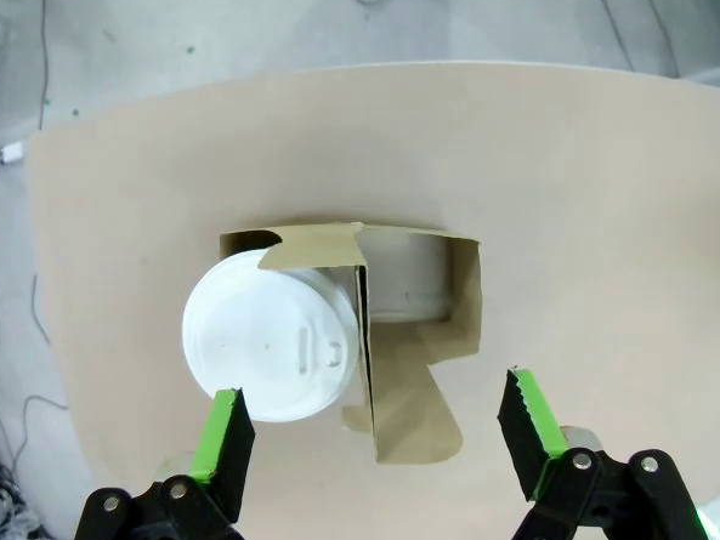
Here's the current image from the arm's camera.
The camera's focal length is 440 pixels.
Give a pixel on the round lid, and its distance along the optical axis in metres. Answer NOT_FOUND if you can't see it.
x=272, y=348, 0.205 m
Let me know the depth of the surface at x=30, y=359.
1.261 m
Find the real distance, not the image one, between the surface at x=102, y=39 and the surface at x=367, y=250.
1.352 m
